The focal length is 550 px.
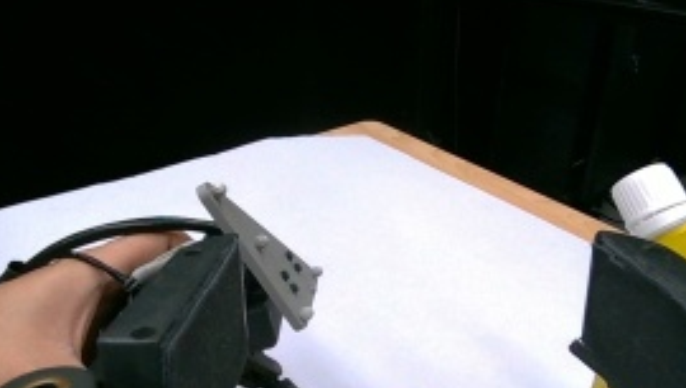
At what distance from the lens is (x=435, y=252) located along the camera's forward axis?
1.612 ft

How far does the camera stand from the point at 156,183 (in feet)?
2.042

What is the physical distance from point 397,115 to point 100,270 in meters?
1.532

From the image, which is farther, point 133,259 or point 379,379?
point 379,379

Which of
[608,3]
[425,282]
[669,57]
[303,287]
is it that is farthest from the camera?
[669,57]

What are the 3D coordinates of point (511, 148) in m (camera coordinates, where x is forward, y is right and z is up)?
(1.796, 0.553, 0.148)

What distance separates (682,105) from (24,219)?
6.895 ft

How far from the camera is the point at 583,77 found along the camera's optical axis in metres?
1.555

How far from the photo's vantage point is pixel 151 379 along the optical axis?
0.215 ft

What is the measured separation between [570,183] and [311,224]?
4.579ft

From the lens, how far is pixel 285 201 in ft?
1.911

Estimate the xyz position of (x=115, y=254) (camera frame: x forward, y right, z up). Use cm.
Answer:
(24.6, -10.0, -2.7)

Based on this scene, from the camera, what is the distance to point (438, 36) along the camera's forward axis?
1.606 metres

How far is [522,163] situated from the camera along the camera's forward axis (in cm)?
179.7

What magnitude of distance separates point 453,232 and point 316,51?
102.3 cm

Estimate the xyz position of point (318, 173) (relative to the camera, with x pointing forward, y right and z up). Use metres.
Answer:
(0.638, -0.027, 0.022)

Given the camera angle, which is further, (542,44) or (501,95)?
(501,95)

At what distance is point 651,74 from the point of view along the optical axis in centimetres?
166.6

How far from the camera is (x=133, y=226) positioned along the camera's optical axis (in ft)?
0.842

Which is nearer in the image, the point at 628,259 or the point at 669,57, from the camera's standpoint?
the point at 628,259

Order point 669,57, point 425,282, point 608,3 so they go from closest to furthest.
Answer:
point 425,282, point 608,3, point 669,57

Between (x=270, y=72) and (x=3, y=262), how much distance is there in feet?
3.166

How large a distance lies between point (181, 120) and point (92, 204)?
0.724 m
